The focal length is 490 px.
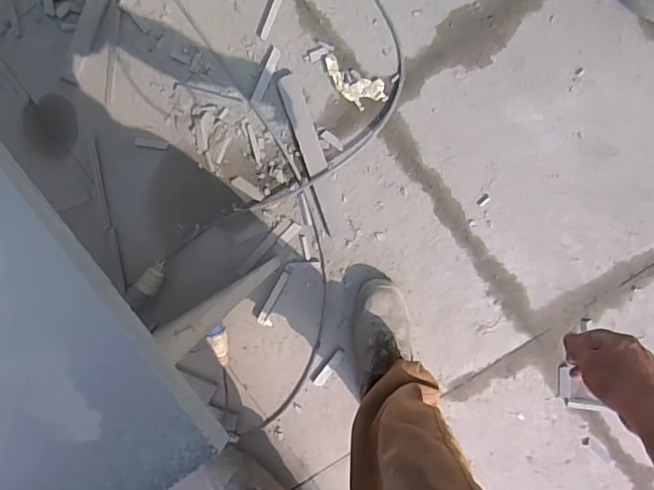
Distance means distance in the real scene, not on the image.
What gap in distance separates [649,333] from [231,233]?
0.886 m

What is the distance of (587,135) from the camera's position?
979 millimetres

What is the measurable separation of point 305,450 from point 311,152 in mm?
670

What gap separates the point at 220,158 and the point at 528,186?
64.1 centimetres

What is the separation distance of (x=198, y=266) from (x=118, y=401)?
770 millimetres

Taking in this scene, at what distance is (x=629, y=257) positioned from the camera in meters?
0.998

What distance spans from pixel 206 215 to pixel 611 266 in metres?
0.850

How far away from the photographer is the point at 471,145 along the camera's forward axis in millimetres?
1007

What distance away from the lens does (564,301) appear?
1024 mm

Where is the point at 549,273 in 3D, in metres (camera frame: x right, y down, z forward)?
(0.464, 0.060, 1.022)

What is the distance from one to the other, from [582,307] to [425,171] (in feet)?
1.420

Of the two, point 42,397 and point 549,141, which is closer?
point 42,397

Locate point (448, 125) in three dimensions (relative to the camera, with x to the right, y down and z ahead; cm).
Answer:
(24.9, -24.6, 100.6)

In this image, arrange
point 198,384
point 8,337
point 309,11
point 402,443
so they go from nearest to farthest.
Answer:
point 8,337 → point 402,443 → point 309,11 → point 198,384

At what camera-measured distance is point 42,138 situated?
1.052 m

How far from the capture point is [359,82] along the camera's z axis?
1.001 meters

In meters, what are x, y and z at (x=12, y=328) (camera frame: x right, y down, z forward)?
(-0.188, 0.050, 0.293)

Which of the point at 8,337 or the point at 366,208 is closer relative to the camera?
the point at 8,337

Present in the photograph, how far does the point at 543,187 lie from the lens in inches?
39.44

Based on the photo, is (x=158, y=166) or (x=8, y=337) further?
(x=158, y=166)

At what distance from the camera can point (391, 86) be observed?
3.266 ft

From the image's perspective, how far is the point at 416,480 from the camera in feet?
1.909

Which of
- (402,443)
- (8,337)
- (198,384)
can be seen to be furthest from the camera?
(198,384)
